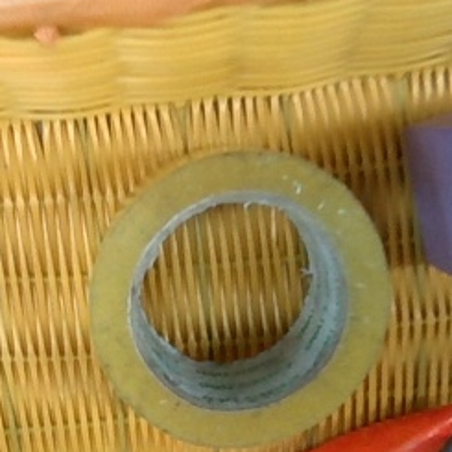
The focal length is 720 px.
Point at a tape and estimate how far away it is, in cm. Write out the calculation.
Pixel: (257, 399)
Opposite edges: (91, 298), (390, 298)
Span in the image = 390 - 91 = 299 px
Actual span: about 10.9 cm
Depth = focal length * actual span / span in the image = 720 * 10.9 / 299 = 26.2 cm
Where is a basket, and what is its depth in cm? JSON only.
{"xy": [45, 102], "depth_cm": 28.3}
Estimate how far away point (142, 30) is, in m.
0.241
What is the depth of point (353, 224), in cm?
25.5
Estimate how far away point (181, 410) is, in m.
0.270
